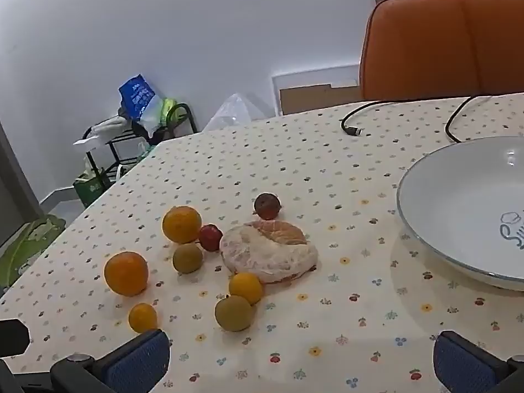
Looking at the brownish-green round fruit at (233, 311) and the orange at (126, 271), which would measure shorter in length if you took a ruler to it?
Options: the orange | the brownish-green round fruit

the brownish-green round fruit

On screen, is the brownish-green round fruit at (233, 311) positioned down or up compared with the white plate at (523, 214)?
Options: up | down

down

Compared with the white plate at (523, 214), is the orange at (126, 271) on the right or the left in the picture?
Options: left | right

left

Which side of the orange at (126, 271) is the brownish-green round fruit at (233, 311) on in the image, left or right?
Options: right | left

right

